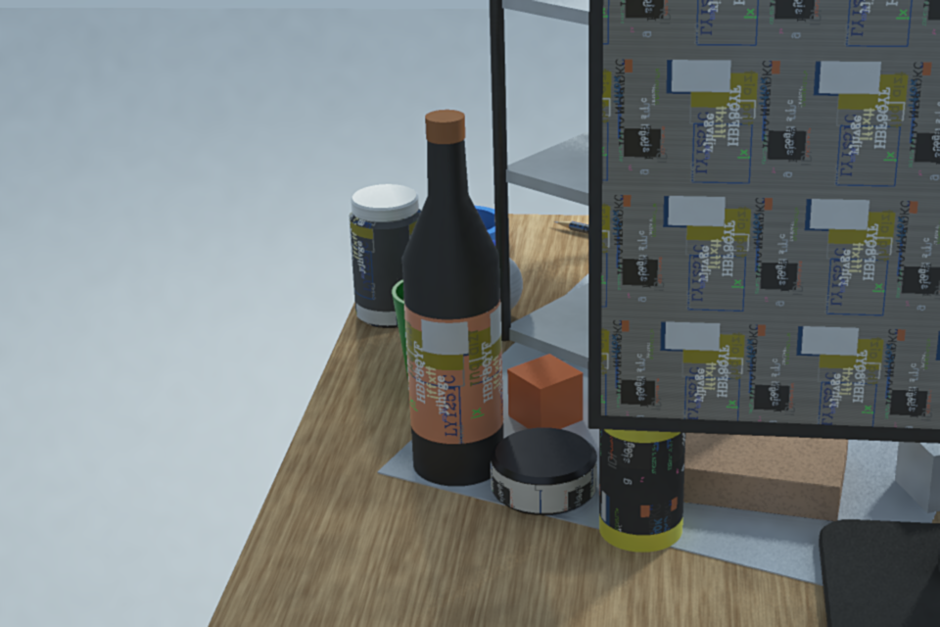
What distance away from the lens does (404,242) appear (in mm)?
1502

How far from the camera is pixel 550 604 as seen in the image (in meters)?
1.13

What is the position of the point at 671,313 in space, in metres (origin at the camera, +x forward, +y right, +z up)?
(1.046, 0.134, 0.000)

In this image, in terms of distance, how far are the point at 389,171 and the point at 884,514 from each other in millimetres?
3302

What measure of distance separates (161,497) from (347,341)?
1.50 m

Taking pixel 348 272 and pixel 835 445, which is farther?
pixel 348 272

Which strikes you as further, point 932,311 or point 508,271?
point 508,271

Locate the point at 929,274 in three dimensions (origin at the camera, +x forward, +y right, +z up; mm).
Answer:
(1009, 294, 25)

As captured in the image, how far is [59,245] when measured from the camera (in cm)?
402.0

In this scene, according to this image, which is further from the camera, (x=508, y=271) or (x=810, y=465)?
(x=508, y=271)

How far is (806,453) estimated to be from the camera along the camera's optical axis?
1243 millimetres

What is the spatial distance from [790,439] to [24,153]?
12.442 feet

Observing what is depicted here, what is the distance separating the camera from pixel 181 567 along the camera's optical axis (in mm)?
2709

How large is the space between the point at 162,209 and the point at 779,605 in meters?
3.31

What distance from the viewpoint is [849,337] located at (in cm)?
103.5

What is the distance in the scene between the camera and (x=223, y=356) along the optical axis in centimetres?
342.8

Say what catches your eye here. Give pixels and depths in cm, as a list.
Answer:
- jar [380, 248]: 149.9 cm
- cube [545, 393]: 132.6 cm

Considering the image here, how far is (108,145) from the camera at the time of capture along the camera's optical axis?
470.4 centimetres
